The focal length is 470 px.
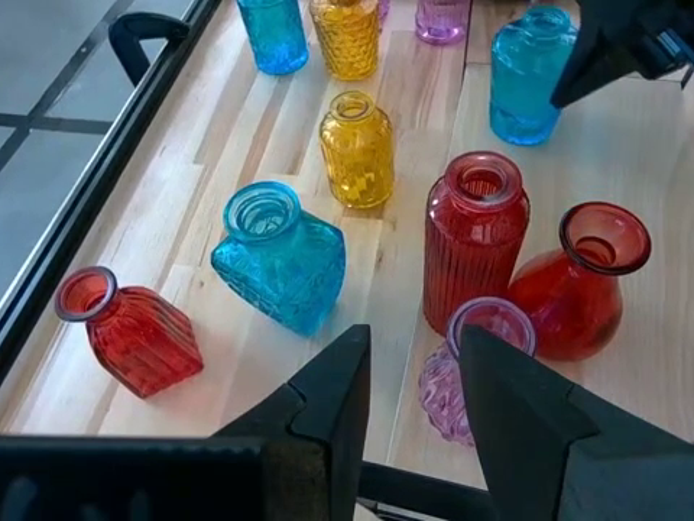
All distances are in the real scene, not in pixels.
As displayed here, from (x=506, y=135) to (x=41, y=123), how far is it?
2090 mm

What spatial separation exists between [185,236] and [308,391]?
39.7 cm

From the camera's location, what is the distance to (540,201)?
360 mm

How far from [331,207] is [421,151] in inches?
4.31

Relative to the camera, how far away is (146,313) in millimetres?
319

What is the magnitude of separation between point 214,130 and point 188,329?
0.778ft

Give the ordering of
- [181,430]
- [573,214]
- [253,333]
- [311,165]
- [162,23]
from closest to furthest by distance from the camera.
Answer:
[573,214] < [181,430] < [253,333] < [311,165] < [162,23]

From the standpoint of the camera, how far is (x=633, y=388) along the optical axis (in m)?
0.277

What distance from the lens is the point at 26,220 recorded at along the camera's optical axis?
166.1 centimetres

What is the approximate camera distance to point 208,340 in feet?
1.252

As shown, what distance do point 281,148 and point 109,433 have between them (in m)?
0.297

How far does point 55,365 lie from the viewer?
0.386 meters

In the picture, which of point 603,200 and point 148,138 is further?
point 148,138

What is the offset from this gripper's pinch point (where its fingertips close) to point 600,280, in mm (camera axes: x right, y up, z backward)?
(114, 10, -125)

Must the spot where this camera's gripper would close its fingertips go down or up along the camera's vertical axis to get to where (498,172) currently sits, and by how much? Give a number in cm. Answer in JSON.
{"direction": "up", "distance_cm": 6.1}

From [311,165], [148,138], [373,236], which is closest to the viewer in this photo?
[373,236]

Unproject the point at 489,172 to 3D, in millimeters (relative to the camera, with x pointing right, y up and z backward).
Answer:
(67, 41, -216)

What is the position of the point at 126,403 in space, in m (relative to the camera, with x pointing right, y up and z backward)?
(-0.165, -0.107, -0.362)

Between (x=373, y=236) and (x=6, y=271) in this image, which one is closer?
(x=373, y=236)

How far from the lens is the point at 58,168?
1.781 meters

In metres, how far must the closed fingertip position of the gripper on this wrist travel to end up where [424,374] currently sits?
0.155

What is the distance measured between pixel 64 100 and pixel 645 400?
2.307 m

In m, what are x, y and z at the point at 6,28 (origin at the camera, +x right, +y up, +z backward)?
(-1.619, 1.108, -2.337)

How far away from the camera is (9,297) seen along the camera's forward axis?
0.413 meters

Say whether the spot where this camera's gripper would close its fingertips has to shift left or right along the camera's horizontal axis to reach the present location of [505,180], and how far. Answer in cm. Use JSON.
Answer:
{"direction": "right", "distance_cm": 5.5}

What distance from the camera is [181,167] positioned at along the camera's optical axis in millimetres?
489

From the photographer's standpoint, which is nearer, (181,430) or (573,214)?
(573,214)
